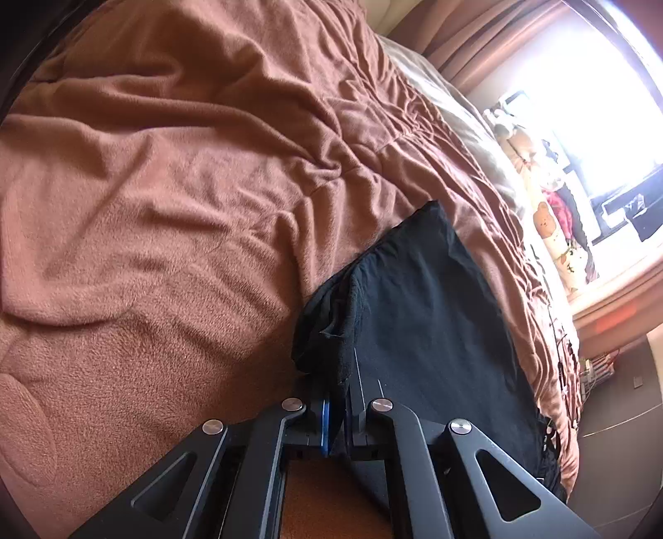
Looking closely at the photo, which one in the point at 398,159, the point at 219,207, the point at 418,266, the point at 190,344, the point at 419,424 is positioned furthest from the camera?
the point at 398,159

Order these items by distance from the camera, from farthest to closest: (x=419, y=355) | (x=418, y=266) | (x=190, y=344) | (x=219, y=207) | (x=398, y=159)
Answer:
(x=398, y=159) → (x=418, y=266) → (x=419, y=355) → (x=219, y=207) → (x=190, y=344)

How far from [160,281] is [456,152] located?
0.58m

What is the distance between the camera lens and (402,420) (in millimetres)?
69

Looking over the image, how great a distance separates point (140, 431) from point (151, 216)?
0.341ft

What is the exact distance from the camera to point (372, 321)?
6.30 inches

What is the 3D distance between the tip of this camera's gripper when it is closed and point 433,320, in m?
0.09

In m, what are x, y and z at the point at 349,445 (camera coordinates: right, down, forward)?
(0.005, 0.047, 0.067)

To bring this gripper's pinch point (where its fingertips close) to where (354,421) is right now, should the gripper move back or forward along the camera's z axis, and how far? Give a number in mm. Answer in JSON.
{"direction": "back", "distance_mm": 56}

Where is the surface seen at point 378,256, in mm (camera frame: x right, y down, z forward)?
(34, -23, 186)

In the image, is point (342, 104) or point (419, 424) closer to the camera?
point (419, 424)

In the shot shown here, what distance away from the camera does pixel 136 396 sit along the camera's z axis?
0.247ft

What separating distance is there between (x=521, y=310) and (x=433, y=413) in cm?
27.0

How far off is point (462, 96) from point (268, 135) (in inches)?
38.52

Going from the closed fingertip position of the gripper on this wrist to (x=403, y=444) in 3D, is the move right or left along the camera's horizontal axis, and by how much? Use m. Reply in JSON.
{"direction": "right", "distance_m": 0.020}

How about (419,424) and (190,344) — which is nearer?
(419,424)

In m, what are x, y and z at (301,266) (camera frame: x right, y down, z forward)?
(-0.019, -0.013, 0.151)

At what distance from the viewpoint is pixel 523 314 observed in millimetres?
307

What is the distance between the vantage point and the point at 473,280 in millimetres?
230

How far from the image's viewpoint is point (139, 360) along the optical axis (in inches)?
3.26

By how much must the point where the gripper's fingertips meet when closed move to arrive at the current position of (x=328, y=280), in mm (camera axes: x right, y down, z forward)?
(-2, -39, 15)

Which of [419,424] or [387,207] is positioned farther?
[387,207]

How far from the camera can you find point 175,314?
0.10 m

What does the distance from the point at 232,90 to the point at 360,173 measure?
0.447 ft

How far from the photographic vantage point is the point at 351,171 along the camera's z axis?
213mm

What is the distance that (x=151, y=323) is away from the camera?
9.2 centimetres
